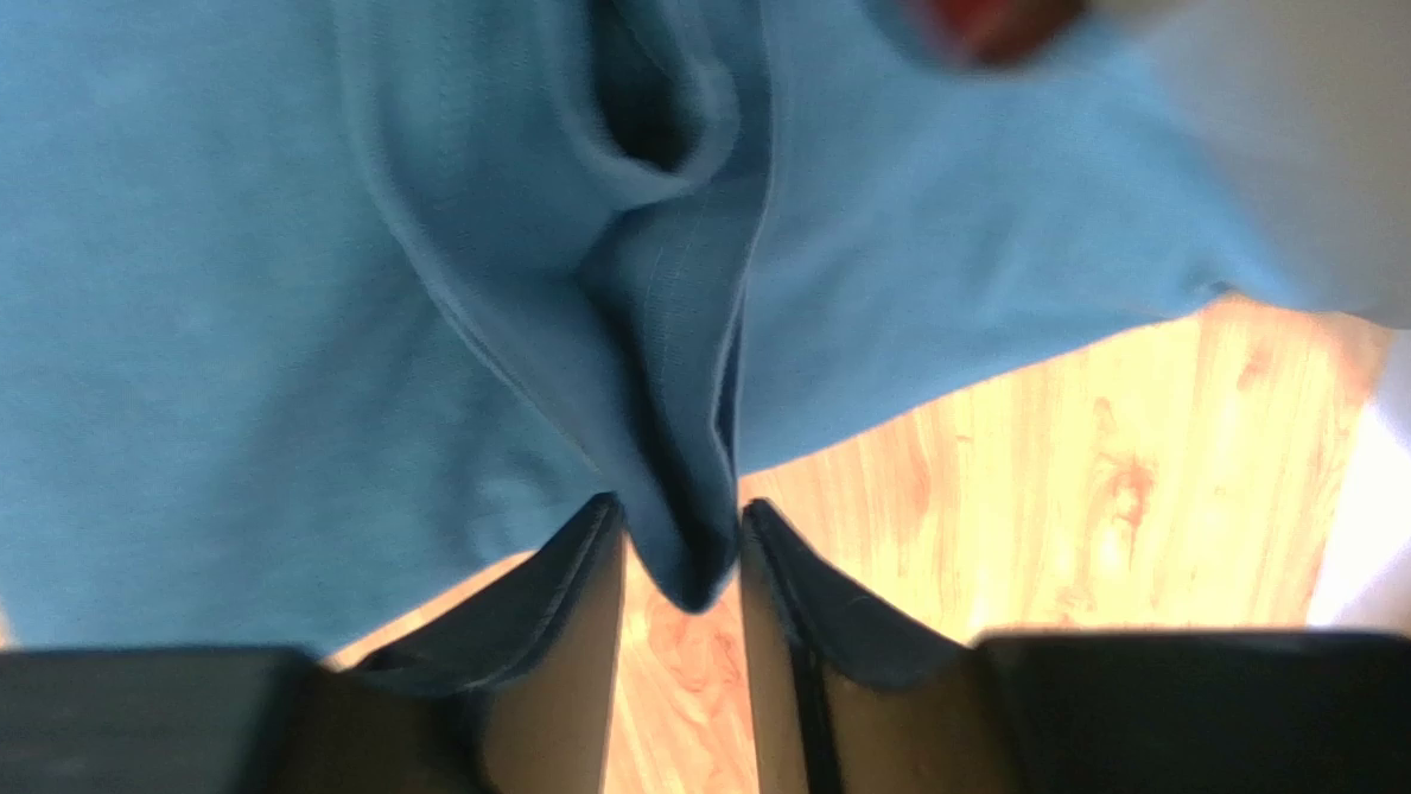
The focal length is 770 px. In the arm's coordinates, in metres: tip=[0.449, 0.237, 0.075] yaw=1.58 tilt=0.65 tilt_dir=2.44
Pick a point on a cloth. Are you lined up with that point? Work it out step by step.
Cloth: pixel (412, 268)
Going straight down, the gripper lands at: (670, 502)
Gap right in the image ≈ -0.038 m
Gap up in the image ≈ 0.043 m
Image right, in the arm's axes = (cos(yaw), sin(yaw)) = (cos(1.58), sin(1.58)) = (-0.009, 1.000)
Image up, in the arm's axes = (-sin(yaw), cos(yaw)) = (-1.000, -0.009)
Move = gap right * image right + gap up * image up = -0.038 * (-0.009, 1.000) + 0.043 * (-1.000, -0.009) = (-0.043, -0.038) m
Target = tip + move = (0.449, 0.237) + (-0.043, -0.038) = (0.406, 0.199) m
Length of the move = sqrt((-0.043)^2 + (-0.038)^2) = 0.057 m
Lined up (within 0.02 m)? 0.057 >= 0.02, so no
